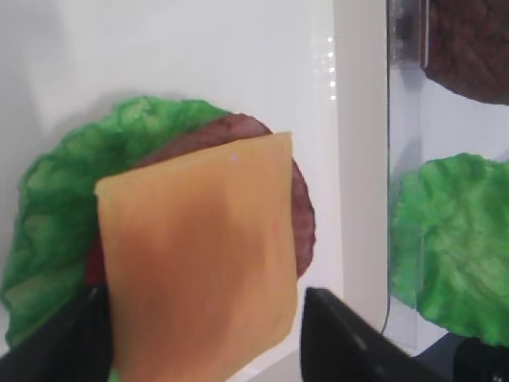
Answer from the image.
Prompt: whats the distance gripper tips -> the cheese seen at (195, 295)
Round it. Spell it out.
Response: Two centimetres

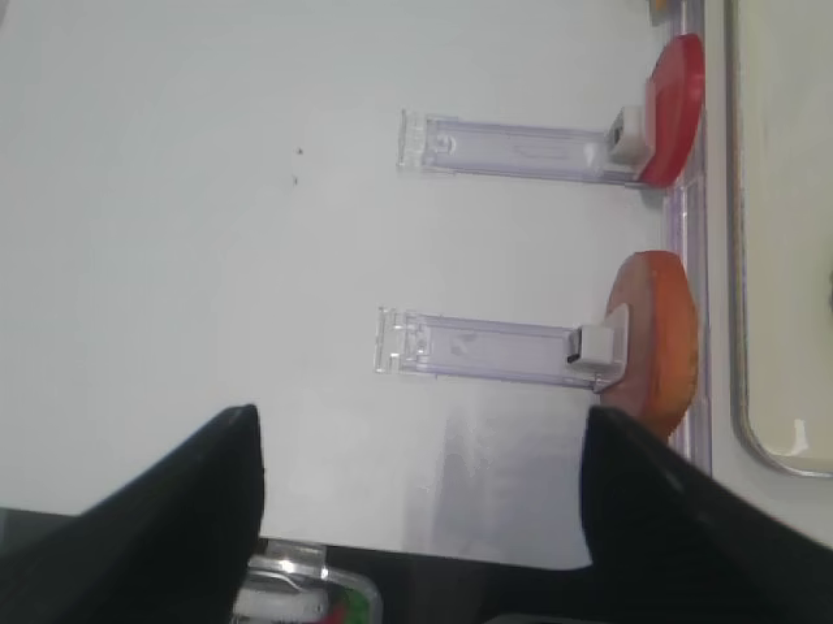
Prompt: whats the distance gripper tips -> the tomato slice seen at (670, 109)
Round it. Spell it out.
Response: Twenty-eight centimetres

